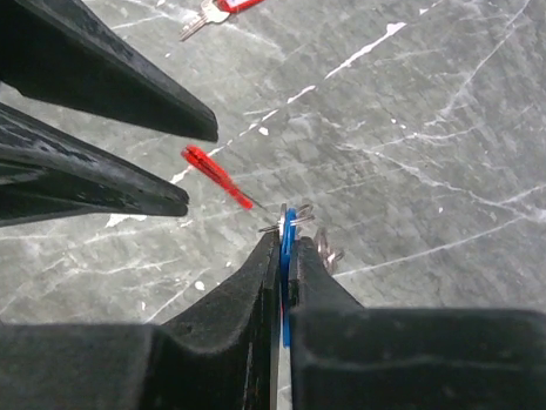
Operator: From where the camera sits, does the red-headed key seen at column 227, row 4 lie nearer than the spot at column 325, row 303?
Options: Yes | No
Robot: No
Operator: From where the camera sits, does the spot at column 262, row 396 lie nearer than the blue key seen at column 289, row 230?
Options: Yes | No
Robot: Yes
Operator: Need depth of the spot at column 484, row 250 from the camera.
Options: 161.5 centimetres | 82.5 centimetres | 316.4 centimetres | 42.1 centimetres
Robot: 42.1 centimetres
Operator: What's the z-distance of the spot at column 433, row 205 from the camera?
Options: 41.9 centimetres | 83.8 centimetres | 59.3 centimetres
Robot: 41.9 centimetres
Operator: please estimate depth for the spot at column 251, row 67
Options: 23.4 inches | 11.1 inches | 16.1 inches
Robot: 16.1 inches
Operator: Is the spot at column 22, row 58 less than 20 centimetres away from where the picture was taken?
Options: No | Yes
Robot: Yes
